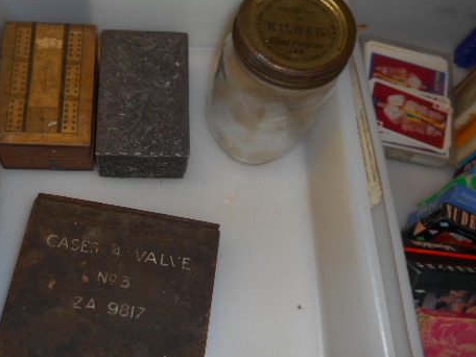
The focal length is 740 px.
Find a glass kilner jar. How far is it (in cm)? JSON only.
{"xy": [278, 68], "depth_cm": 57.3}
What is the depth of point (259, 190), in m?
0.69
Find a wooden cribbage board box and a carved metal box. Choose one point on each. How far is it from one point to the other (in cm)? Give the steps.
Wooden cribbage board box: pixel (46, 96), depth ≈ 65.0 cm
Carved metal box: pixel (143, 104), depth ≈ 65.3 cm
Gap across the image ≈ 8.6 cm
Depth gap = 65.3 - 65.0 = 0.3 cm
Total distance = √(gap across the image² + depth gap²) = √(8.6² + 0.3²) = 8.6 cm
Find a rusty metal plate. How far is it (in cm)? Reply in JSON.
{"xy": [112, 294], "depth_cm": 60.2}
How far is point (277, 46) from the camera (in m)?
0.58
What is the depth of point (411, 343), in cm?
58.9
